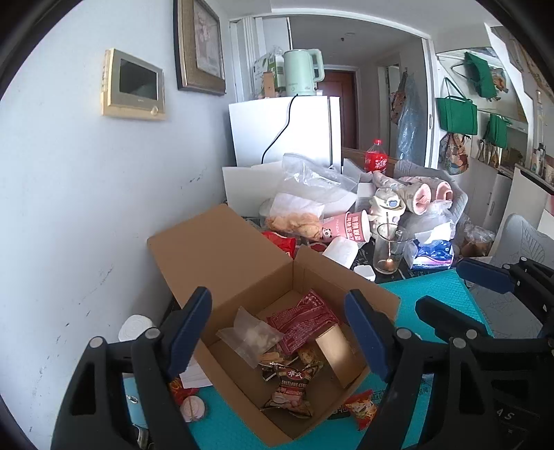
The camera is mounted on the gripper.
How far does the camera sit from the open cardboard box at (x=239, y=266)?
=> 0.396 meters.
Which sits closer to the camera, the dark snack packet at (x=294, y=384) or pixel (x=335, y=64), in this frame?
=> The dark snack packet at (x=294, y=384).
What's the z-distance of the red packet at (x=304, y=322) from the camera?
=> 0.336 meters.
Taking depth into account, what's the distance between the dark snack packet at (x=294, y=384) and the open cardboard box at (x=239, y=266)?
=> 0.233 meters.
